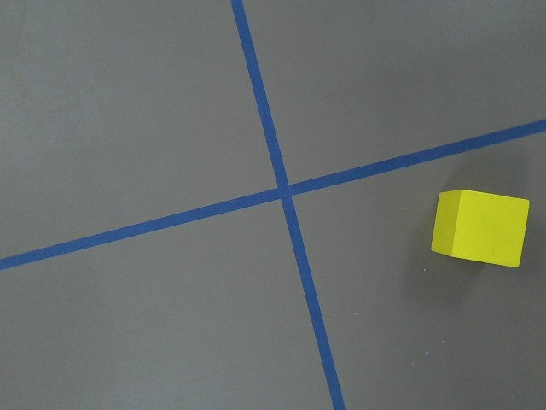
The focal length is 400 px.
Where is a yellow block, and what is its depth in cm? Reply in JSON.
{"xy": [479, 225], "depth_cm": 29.0}
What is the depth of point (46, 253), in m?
0.366
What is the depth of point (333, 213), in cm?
34.7
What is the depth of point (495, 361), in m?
0.339
